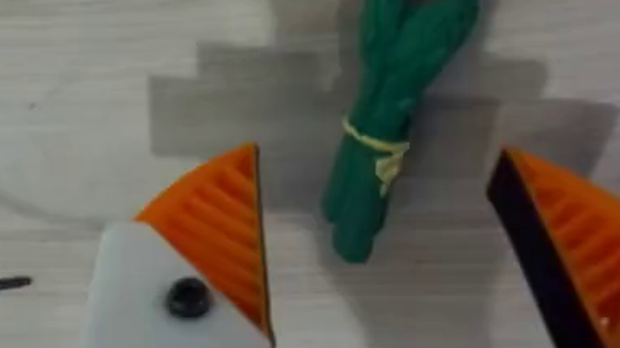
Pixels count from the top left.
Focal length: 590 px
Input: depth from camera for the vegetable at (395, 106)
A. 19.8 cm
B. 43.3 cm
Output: A
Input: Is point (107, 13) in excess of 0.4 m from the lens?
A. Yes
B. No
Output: B
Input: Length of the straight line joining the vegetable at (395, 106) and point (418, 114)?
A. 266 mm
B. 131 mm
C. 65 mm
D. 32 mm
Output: D
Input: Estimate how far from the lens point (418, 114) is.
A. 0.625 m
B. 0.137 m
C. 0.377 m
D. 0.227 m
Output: D
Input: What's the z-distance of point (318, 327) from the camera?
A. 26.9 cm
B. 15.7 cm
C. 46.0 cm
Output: A
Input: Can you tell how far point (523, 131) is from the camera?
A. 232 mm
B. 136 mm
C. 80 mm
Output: A
